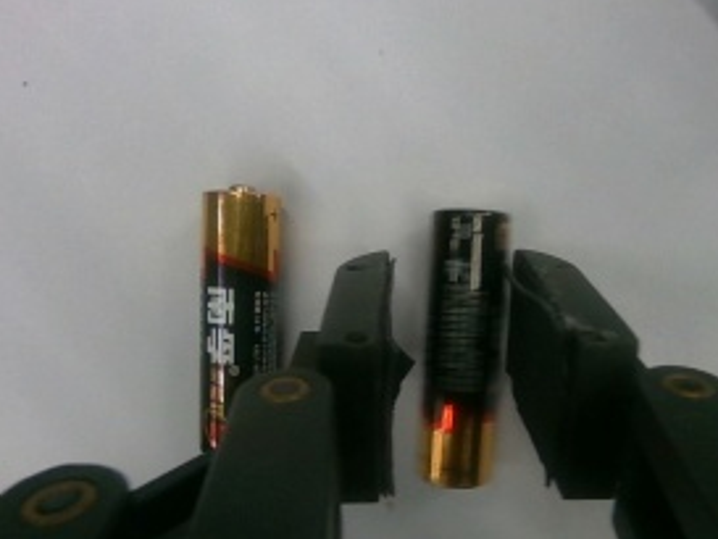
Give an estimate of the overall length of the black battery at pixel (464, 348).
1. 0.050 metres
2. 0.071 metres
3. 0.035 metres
1.

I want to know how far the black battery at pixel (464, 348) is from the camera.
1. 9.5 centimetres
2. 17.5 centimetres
1.

